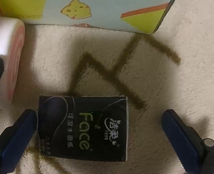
Operator: How far is pixel (x=177, y=63) to the tissue pack seen at (x=84, y=128)? Round it. Reply in plain English.
Robot: approx 9cm
Operator: Determine the distance from pixel (x=168, y=143) to pixel (x=30, y=93). Round it. Reply in plain English.
Robot: I get 13cm.
Operator: Please tell me the depth of pixel (x=148, y=148) as seen from the camera. Round it. Reply in plain English.
Robot: I'd say 11cm.
